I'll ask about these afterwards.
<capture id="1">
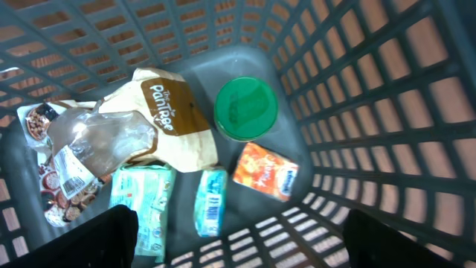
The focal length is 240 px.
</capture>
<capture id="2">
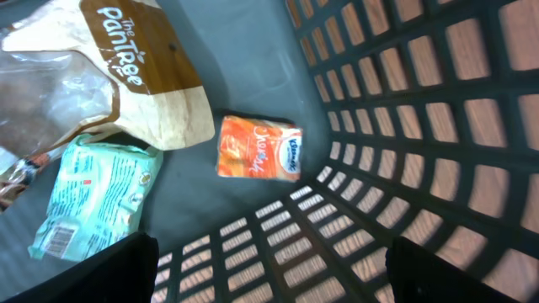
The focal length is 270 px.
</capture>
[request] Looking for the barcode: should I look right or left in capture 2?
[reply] Left.
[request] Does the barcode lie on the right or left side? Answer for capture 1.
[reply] Left.
